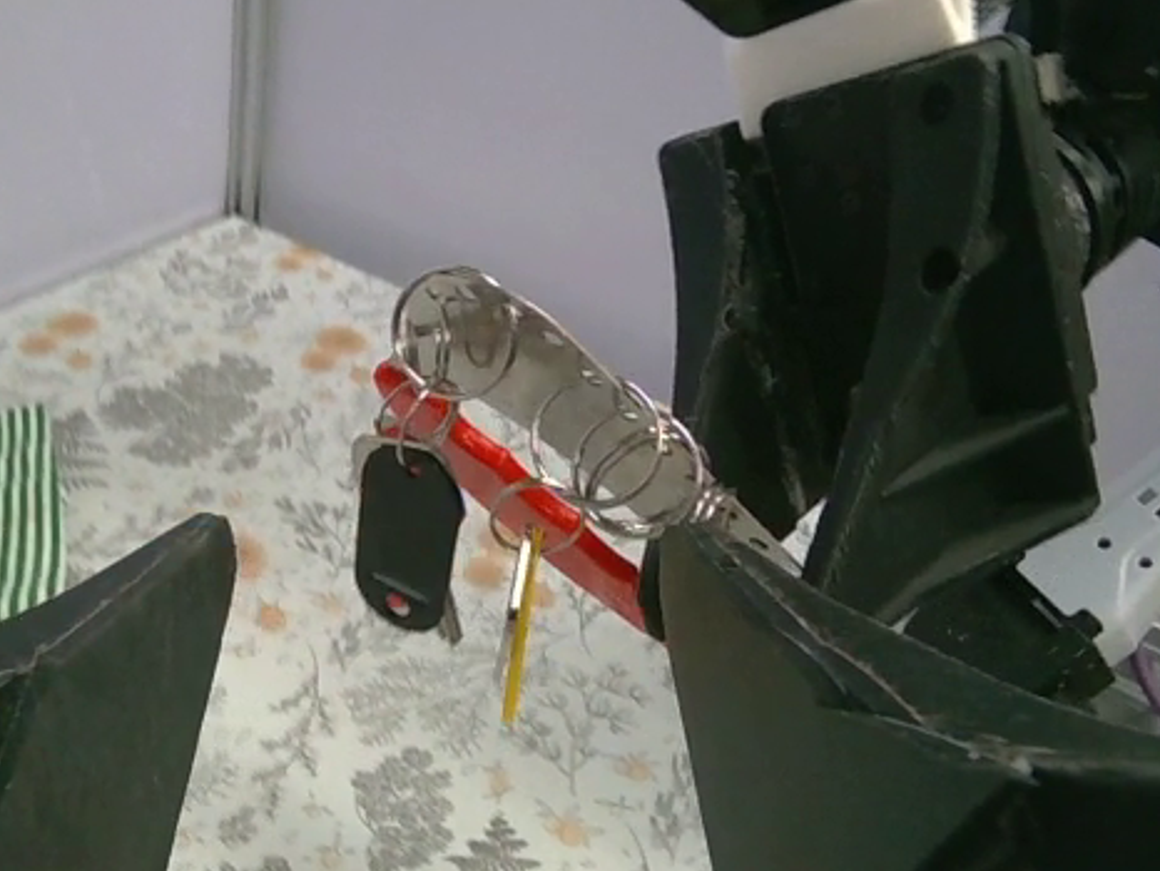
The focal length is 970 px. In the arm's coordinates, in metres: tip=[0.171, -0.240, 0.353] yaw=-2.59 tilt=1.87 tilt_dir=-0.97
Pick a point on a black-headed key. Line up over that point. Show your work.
Black-headed key: pixel (414, 506)
Going straight down, the gripper lands: below the picture
Offset right in the picture ≈ -0.003 m
Offset up in the picture ≈ 0.032 m
Picture right, in the arm's axes = (cos(yaw), sin(yaw)) = (cos(-2.59), sin(-2.59)) = (-0.852, -0.524)
Picture up, in the arm's axes = (-sin(yaw), cos(yaw)) = (0.524, -0.852)
Move = offset right × picture right + offset up × picture up = -0.003 × (-0.852, -0.524) + 0.032 × (0.524, -0.852) = (0.019, -0.026) m
Goal = tip + move = (0.171, -0.240) + (0.019, -0.026) = (0.190, -0.266) m
Distance to move = √(0.019² + (-0.026)²) = 0.032 m
Already lined up (within 0.02 m)? 0.032 ≥ 0.02, so no
